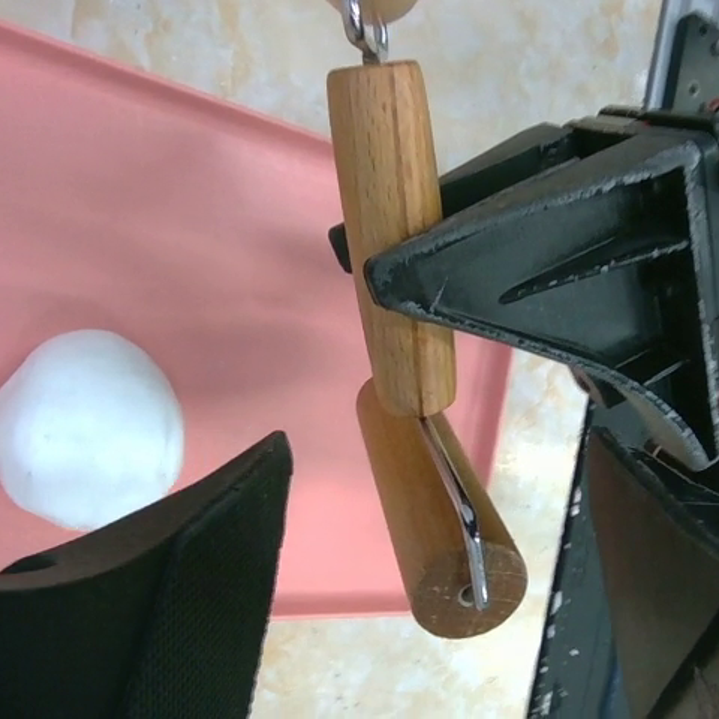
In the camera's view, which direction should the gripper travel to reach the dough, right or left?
Left.

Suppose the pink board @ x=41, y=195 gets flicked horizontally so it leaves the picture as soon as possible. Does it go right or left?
Left.

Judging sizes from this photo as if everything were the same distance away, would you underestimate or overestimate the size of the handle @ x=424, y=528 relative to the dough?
Overestimate.

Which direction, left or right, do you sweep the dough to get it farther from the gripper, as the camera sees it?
Left.

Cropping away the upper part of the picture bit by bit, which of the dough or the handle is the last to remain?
The handle.

